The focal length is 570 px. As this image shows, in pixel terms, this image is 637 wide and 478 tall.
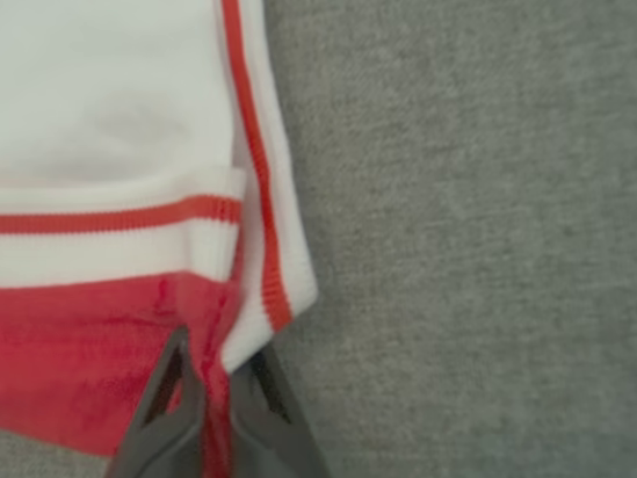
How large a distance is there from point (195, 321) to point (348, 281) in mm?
26

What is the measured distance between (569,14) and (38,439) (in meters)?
0.12

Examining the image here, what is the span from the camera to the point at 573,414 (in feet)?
0.29

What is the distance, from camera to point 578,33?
3.85 inches

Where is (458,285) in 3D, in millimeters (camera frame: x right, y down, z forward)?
(21, 7, 93)

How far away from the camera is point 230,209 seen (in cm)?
8.7

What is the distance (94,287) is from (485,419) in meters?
0.07

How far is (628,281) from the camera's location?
0.09m

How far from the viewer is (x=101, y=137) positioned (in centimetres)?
9.8

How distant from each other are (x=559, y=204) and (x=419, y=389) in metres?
0.03

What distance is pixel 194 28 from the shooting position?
10.2 centimetres

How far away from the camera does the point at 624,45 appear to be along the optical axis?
0.10 m

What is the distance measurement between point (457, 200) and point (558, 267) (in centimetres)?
1.7

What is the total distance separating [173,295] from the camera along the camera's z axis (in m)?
0.09

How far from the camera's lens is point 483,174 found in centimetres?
9.6

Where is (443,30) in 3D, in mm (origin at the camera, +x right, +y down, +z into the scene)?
(19, -33, 101)

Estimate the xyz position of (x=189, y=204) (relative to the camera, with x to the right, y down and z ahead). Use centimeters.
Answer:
(-2.0, -0.6, 9.0)
